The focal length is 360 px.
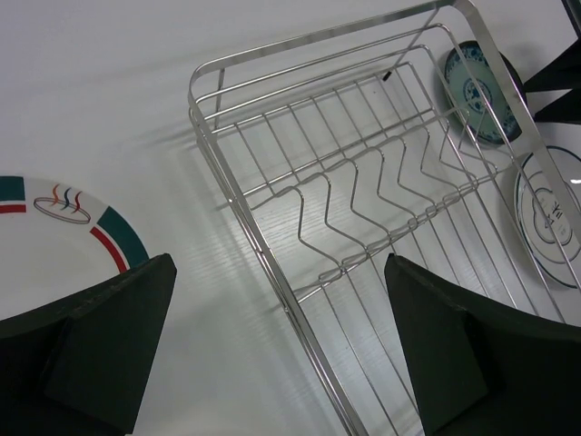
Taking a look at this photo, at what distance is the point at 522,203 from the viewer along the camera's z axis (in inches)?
19.02

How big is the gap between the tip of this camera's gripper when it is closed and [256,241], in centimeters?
8.6

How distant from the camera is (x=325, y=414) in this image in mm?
335

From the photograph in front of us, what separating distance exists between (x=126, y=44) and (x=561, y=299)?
0.609 meters

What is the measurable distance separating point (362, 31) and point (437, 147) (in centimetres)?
17.1

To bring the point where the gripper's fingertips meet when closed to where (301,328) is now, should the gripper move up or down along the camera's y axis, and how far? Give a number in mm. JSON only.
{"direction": "down", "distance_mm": 55}

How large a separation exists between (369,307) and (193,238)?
19.1cm

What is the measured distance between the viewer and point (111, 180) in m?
0.302

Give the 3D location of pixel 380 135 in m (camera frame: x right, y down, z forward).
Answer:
(0.102, -0.097, 0.418)

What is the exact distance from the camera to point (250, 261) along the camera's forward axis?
334 mm

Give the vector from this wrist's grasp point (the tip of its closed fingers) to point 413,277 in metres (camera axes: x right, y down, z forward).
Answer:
(0.045, 0.001, -0.035)

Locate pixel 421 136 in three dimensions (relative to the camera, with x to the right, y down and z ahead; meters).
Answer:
(0.159, -0.102, 0.441)

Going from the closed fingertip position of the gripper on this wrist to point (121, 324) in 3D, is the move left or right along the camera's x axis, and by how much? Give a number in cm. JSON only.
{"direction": "left", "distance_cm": 4.4}

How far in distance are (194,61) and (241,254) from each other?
0.196 m

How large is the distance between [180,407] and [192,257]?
0.124m

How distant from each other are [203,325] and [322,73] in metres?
0.295

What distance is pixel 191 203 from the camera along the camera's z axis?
0.324 metres

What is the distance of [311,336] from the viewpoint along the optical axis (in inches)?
9.29

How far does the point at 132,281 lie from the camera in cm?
11.1

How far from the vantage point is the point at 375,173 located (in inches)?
15.90

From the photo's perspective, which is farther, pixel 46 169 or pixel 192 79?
pixel 46 169

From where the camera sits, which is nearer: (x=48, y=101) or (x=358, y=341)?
(x=48, y=101)

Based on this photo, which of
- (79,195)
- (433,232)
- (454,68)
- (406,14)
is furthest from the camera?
(454,68)

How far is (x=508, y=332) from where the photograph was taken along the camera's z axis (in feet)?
0.215

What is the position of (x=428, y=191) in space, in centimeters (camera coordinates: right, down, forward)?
(16.3, -3.3, 42.9)

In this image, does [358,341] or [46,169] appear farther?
[358,341]

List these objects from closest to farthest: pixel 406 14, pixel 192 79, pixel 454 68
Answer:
pixel 192 79 < pixel 406 14 < pixel 454 68
